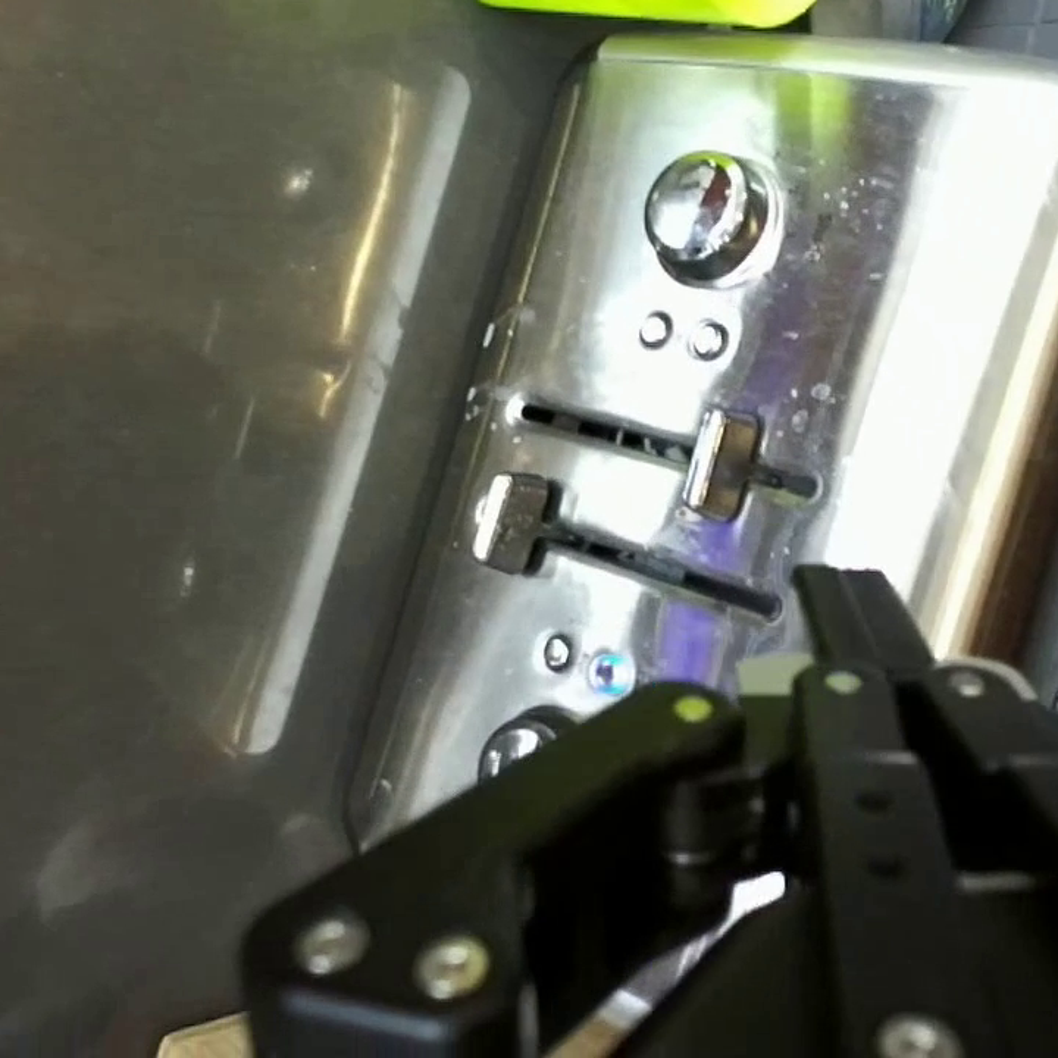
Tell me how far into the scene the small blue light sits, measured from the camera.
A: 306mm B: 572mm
A: 306mm
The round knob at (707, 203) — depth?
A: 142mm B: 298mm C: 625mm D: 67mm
B: 298mm
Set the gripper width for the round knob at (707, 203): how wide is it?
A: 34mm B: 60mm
A: 34mm
